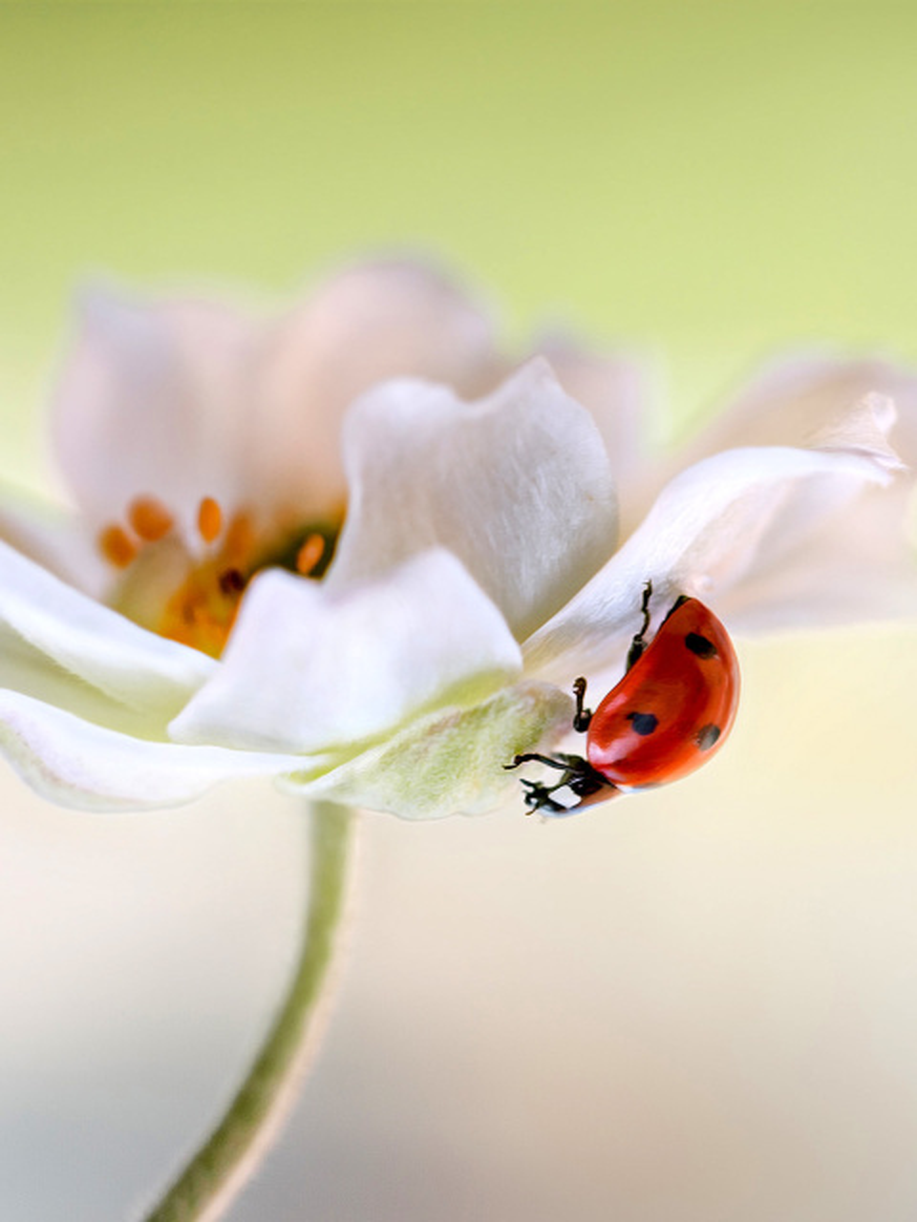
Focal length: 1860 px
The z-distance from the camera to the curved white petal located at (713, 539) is 2 inches.
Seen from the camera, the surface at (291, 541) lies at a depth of 3 inches.
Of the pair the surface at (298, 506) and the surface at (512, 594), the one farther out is the surface at (298, 506).
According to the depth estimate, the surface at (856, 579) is 2 inches from the camera.
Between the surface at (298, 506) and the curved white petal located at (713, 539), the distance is 1 inch.
